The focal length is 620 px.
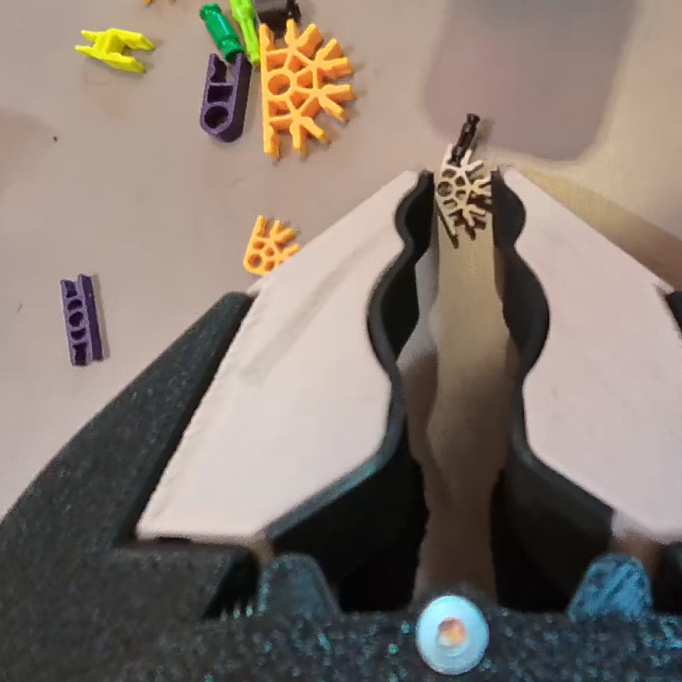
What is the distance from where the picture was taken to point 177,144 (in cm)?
17.5

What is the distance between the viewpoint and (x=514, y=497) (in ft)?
0.25

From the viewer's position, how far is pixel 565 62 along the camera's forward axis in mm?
145

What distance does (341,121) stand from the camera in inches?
6.30

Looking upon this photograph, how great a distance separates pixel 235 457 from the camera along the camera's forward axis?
77 millimetres

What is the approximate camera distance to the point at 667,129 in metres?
0.14

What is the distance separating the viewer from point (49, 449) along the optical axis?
0.581 ft

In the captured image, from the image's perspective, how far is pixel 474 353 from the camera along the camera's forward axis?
14.7 cm

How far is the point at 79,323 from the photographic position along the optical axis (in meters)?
0.18
